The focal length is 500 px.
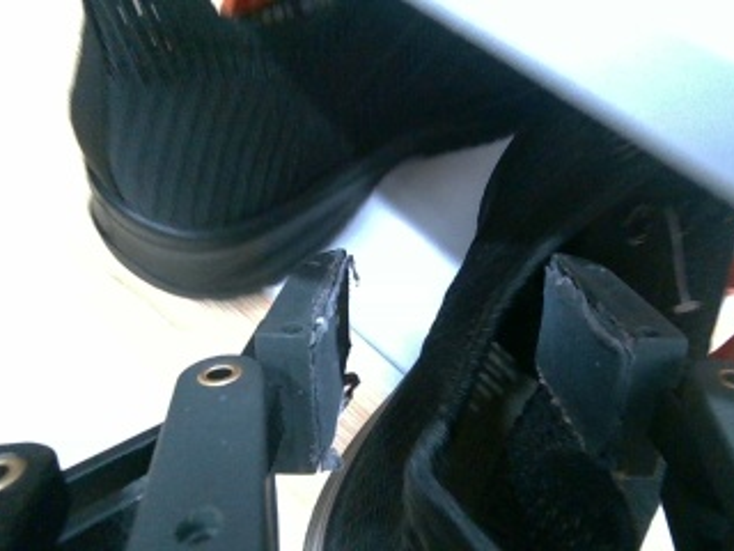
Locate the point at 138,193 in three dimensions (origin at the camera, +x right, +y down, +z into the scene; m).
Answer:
(-0.068, -0.024, 0.154)

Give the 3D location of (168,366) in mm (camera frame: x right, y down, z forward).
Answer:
(-75, 34, 194)

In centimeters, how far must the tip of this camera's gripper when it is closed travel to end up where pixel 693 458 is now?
5.7

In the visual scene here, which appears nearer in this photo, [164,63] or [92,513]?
[92,513]

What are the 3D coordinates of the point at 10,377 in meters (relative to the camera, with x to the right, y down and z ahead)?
(-0.128, 0.037, 0.188)

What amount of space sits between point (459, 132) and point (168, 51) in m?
0.14

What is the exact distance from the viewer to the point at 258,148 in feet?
0.51

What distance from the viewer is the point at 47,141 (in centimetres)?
23.5

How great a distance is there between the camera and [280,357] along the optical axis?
0.259 ft

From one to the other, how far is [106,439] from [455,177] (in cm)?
17.9

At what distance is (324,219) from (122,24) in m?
0.09

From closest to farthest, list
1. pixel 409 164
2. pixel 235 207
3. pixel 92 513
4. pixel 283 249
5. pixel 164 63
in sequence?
1. pixel 92 513
2. pixel 164 63
3. pixel 235 207
4. pixel 283 249
5. pixel 409 164

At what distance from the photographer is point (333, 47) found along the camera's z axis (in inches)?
5.97

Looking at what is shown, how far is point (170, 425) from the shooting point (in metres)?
0.06

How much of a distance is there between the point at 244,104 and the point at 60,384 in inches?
4.91

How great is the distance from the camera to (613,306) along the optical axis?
0.265ft

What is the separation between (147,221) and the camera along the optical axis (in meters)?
0.16

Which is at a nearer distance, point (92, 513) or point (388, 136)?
point (92, 513)

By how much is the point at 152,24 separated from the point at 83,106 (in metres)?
0.04

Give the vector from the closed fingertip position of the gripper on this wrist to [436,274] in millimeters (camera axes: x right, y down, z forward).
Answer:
(13, -9, 102)

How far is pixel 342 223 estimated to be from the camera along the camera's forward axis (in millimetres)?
211

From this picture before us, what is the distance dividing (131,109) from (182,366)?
0.10 metres

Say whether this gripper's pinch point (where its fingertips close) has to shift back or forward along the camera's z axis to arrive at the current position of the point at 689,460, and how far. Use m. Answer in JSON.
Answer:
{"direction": "back", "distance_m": 0.048}

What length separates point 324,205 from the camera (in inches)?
7.35

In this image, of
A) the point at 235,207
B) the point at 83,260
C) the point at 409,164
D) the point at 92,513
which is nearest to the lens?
the point at 92,513

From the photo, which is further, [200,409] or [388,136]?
[388,136]

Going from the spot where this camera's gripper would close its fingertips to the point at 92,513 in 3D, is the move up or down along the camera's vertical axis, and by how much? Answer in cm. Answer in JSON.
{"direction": "down", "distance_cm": 2.2}
